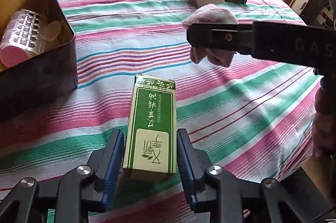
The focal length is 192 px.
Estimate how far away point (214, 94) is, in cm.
18.1
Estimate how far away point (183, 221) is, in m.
0.107
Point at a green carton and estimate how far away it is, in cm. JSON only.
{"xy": [151, 115], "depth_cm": 11.7}
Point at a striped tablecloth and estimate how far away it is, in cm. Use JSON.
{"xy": [121, 16], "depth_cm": 23.4}
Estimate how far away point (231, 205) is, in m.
0.054
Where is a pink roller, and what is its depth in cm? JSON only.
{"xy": [23, 38], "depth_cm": 13.0}
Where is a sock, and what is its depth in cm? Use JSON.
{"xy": [211, 16], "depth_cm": 13.6}
